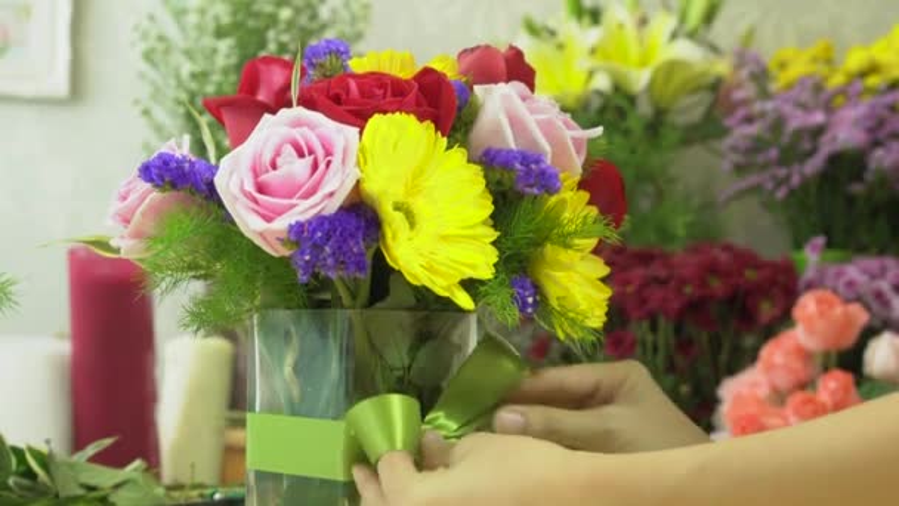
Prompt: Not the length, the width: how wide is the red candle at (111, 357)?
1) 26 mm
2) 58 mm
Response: 2

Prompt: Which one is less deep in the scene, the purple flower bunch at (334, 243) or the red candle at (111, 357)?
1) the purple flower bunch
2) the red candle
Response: 1

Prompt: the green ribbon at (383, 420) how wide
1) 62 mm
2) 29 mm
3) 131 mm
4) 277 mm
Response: 2

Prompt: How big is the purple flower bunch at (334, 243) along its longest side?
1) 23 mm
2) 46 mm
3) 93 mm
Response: 2

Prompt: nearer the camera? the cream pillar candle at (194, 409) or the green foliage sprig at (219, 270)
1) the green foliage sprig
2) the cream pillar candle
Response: 1

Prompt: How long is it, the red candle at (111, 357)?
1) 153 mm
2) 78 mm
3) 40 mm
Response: 1

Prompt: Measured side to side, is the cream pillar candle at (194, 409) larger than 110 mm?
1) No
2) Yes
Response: 1

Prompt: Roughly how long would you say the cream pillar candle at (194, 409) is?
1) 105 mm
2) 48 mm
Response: 1

